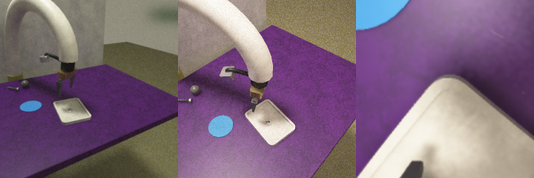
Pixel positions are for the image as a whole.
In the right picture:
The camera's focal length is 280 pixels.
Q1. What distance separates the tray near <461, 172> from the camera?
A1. 20.7 cm, roughly.

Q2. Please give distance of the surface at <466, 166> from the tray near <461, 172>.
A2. My estimate is 0.7 cm.

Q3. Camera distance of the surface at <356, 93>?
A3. The depth is 20.4 cm.

